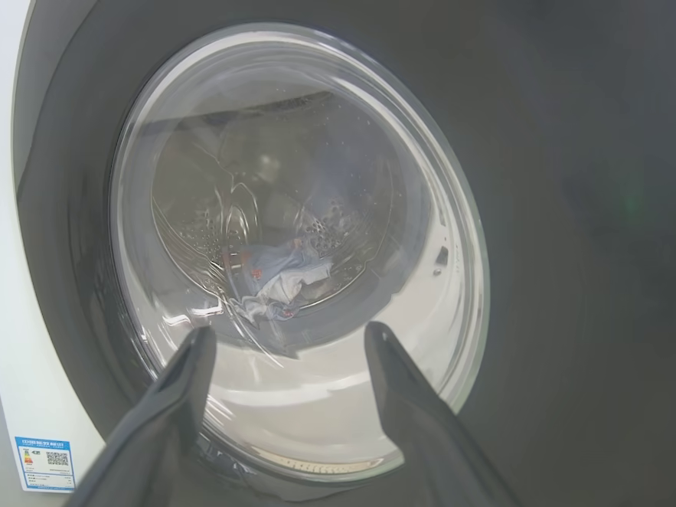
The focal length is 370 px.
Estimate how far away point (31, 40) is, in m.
0.260
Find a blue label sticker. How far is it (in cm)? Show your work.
Pixel: (44, 454)
Edge pixels: (20, 464), (72, 464)
Size in pixels = 72 - 20 = 52 px
Actual size ~ 6.8 cm
Depth = focal length * actual size / size in pixels = 370 * 6.8 / 52 = 48.4 cm
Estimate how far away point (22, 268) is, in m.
0.358
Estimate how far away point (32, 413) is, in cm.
43.9
